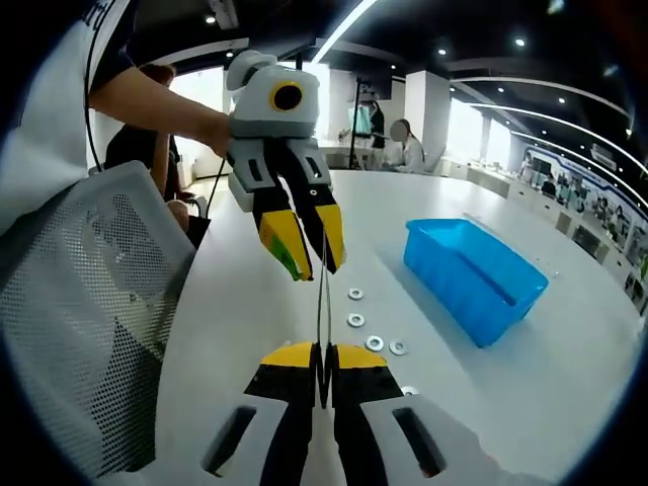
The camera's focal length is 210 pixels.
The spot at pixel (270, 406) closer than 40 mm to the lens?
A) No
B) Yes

A) No

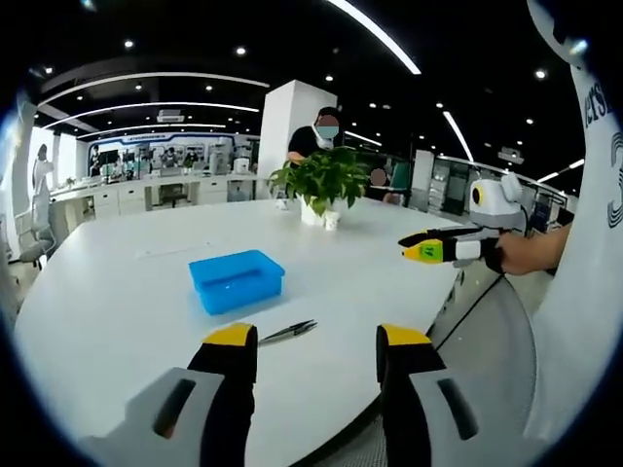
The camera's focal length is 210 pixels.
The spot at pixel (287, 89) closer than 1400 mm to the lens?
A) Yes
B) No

B) No

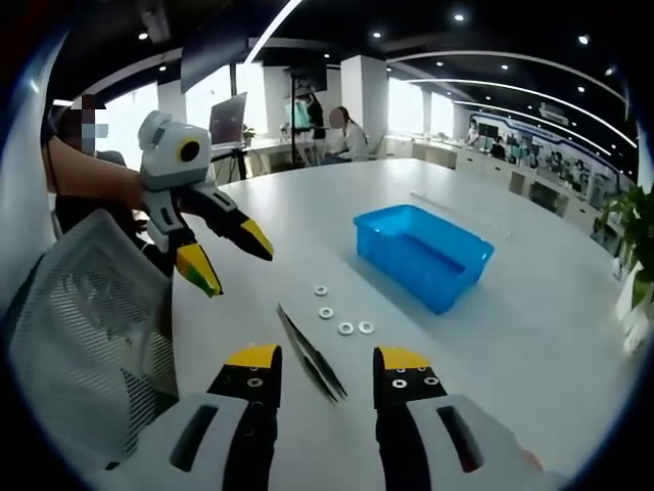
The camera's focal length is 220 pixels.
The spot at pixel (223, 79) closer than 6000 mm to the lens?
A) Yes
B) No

A) Yes

